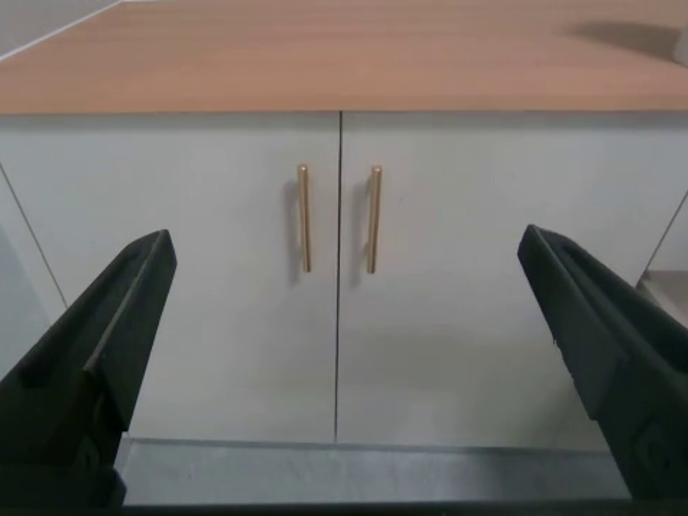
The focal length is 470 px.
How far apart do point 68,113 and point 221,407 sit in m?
0.501

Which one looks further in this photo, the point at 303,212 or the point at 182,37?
the point at 182,37

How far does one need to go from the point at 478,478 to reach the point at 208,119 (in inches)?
31.76

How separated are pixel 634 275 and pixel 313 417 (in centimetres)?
50.8

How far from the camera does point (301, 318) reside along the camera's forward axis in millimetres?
623

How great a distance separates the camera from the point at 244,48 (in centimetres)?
56.8

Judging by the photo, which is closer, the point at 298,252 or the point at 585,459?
the point at 298,252

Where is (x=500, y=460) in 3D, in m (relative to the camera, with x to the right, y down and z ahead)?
(0.300, 0.391, 0.920)

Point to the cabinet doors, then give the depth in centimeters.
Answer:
(217, 287), 58.0 centimeters

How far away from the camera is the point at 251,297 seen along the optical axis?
23.37 inches

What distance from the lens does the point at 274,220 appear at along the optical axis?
0.518m

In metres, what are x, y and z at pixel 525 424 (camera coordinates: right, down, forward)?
(0.298, 0.276, 0.793)

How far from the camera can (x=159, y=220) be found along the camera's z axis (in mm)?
513

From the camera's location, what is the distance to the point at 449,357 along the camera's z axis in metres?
0.680

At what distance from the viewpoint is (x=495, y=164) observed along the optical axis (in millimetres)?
482

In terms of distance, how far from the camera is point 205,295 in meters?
0.589

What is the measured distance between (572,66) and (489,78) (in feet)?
0.338
